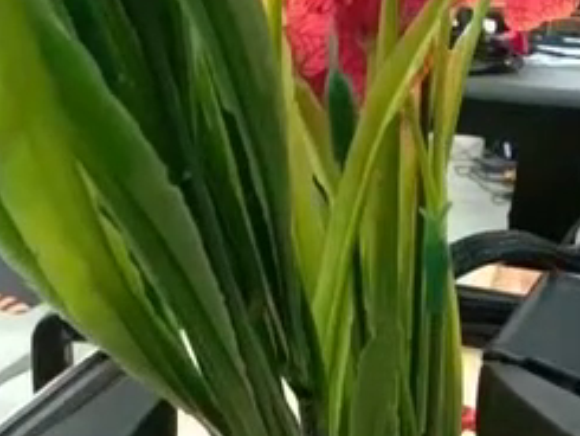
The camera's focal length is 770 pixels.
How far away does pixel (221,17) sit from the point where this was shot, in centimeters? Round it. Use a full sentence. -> The z-distance from the camera to pixel (221,17) is 8 centimeters.
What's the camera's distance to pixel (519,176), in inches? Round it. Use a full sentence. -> In this image, the depth of pixel (519,176) is roughly 34 inches.
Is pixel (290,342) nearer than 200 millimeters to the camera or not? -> Yes.
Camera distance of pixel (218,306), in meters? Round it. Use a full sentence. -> Measured from the camera, pixel (218,306) is 0.09 meters away.
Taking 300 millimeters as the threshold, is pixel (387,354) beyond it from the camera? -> No.
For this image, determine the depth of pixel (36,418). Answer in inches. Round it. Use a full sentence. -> The distance from the camera to pixel (36,418) is 17 inches.
